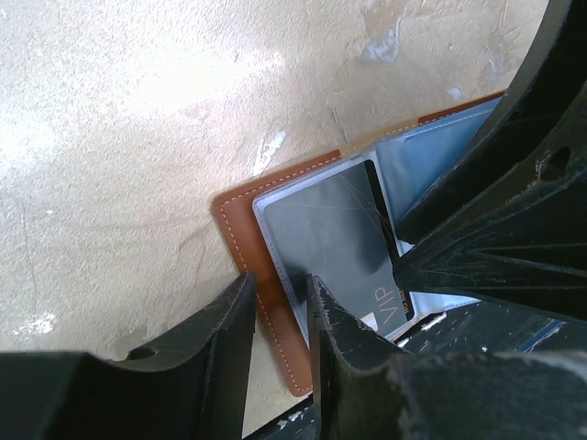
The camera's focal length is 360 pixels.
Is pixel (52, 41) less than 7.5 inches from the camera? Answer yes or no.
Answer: yes
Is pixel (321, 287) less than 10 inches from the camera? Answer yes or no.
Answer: yes
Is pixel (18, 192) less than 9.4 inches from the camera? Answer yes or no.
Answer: yes
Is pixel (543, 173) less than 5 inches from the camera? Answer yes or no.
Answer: yes
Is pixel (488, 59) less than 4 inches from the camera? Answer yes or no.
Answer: no
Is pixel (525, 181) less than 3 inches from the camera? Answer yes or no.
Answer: no
